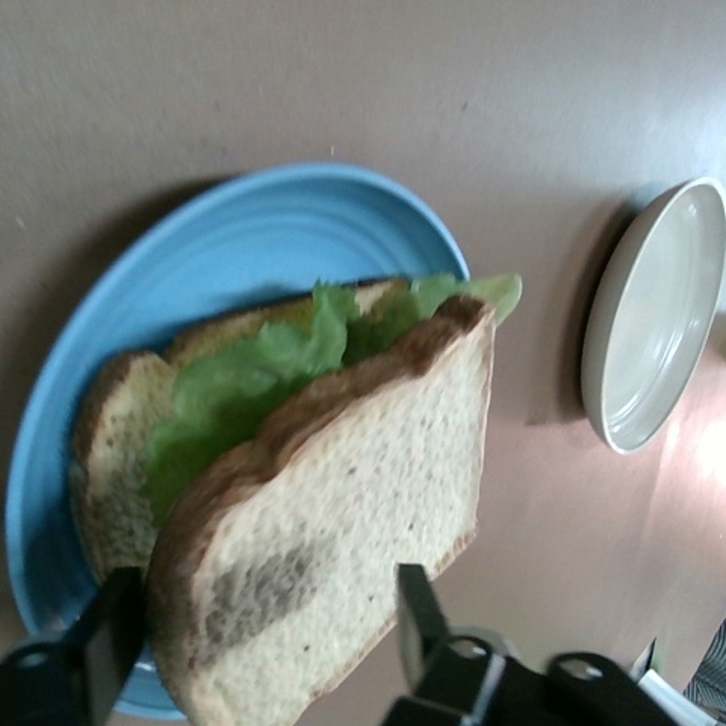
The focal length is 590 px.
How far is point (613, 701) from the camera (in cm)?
9.4
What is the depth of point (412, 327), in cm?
19.7
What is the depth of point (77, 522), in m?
0.174
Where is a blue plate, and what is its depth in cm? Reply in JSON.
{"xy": [271, 233], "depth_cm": 19.6}
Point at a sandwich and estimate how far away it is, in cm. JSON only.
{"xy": [265, 465], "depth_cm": 15.3}
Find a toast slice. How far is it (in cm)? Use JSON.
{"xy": [282, 545], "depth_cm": 15.8}
